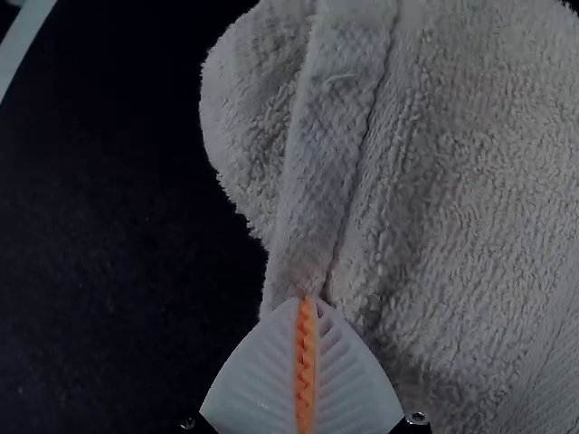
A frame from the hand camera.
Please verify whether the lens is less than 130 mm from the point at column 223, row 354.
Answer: no
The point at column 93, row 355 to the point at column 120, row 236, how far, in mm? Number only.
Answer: 59
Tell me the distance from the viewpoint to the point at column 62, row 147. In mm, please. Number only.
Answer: 271
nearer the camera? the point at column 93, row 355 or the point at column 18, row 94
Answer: point at column 93, row 355
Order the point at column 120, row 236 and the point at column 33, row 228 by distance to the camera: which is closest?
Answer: point at column 120, row 236
